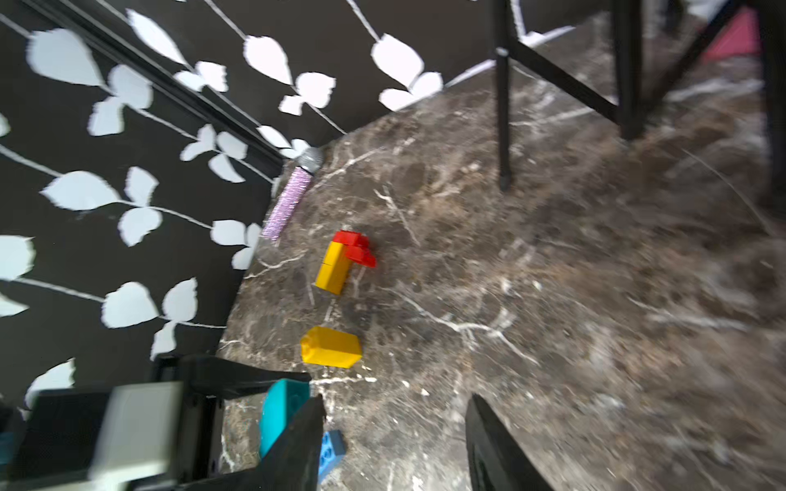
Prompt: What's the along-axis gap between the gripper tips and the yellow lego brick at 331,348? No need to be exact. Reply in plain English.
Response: Only counting the approach direction, the yellow lego brick at 331,348 is forward of the fingertip plane by 0.20 m.

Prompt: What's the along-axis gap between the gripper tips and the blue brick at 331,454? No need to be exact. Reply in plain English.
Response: Only counting the approach direction, the blue brick at 331,454 is forward of the fingertip plane by 0.14 m.

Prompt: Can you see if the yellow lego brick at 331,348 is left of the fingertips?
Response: Yes.

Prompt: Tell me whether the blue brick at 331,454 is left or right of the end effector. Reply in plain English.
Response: Measured against the claw, the blue brick at 331,454 lies left.

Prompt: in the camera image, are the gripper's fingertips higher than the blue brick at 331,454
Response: Yes.

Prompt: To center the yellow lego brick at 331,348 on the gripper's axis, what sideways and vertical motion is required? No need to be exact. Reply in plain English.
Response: The sideways and vertical offset from the gripper's axis to the yellow lego brick at 331,348 is 0.08 m to the left and 0.18 m down.

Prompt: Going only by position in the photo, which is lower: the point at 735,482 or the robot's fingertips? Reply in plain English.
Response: The point at 735,482 is lower in the photo.

